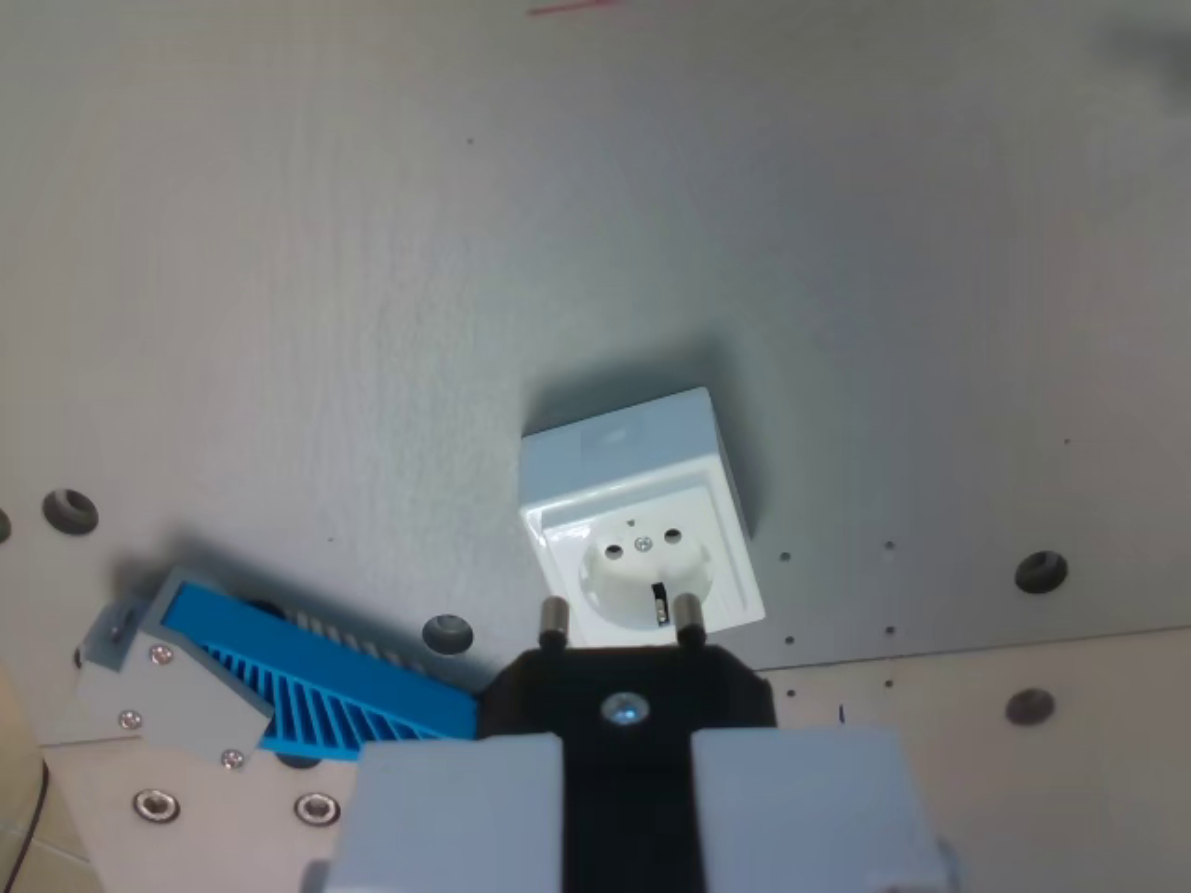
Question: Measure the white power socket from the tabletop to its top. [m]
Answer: The white power socket rises 0.048 m from the tabletop.

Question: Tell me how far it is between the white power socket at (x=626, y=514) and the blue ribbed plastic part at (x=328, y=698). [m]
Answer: The real-world distance between the white power socket at (x=626, y=514) and the blue ribbed plastic part at (x=328, y=698) is approximately 0.125 m.

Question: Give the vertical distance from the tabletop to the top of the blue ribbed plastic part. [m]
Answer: The top of the blue ribbed plastic part is 0.032 m above the tabletop.

